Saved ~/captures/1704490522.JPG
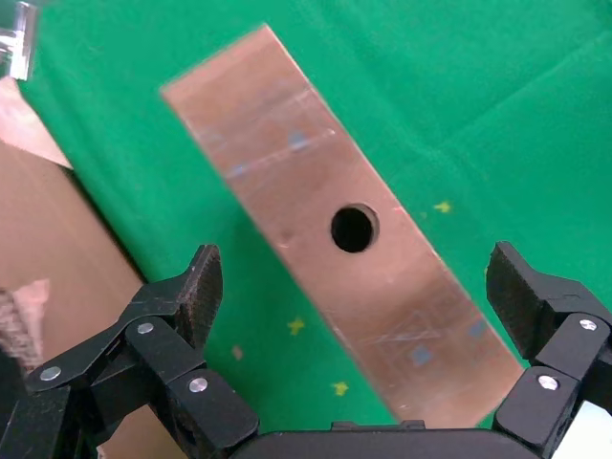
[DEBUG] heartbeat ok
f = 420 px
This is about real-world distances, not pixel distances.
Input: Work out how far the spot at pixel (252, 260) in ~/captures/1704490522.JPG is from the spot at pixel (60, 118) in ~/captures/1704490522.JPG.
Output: roughly 20.5cm
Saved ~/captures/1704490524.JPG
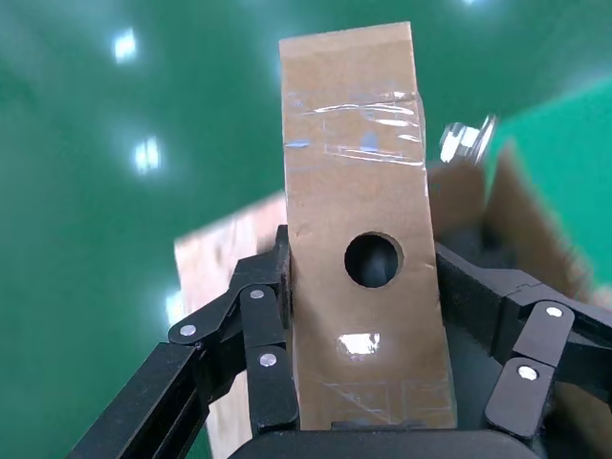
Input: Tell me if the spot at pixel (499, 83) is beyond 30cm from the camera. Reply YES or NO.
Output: YES
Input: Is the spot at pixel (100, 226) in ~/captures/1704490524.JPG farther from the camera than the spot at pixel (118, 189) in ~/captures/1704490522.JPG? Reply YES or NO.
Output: YES
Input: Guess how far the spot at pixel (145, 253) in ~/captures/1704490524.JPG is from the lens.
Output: roughly 65.2cm
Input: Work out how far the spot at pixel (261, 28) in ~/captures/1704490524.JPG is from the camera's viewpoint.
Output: roughly 67.0cm
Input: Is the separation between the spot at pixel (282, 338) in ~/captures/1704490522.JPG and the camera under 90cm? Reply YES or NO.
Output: YES
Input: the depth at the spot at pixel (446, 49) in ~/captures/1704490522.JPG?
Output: roughly 39.2cm
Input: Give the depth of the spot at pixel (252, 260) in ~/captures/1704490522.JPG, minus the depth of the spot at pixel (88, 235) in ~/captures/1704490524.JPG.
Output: -31.5cm
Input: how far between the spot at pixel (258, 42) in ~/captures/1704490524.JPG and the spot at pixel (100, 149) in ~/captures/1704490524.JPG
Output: roughly 32.0cm
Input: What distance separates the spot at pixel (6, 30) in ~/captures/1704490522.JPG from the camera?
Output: roughly 36.5cm
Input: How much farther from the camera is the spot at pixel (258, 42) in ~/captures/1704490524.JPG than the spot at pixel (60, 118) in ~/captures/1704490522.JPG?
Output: 29.8cm
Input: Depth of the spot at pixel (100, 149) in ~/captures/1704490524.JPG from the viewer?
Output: roughly 71.9cm
